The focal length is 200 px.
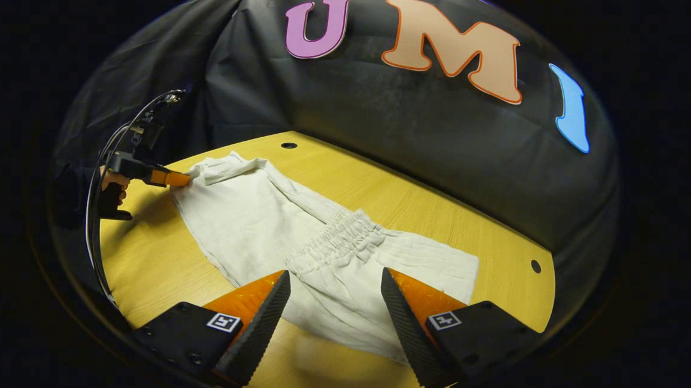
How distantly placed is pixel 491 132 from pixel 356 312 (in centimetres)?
47.7

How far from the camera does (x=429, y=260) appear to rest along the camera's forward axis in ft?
0.800

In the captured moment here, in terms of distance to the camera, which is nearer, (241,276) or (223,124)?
(241,276)

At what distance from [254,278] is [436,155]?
495 mm

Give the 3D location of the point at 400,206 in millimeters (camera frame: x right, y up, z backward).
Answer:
(124, -32, -417)

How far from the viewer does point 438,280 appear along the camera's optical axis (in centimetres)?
21.5

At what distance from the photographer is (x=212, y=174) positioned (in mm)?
356

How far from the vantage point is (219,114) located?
732mm

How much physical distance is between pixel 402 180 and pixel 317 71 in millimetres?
467

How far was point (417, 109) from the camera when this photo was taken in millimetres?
408

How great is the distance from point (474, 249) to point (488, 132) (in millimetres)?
302

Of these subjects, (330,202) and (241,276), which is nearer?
(241,276)

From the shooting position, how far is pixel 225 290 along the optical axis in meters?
0.180

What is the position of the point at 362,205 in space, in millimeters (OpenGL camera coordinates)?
(37, -27, -402)

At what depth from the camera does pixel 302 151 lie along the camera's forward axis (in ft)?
1.922

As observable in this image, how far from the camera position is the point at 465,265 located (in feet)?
0.752

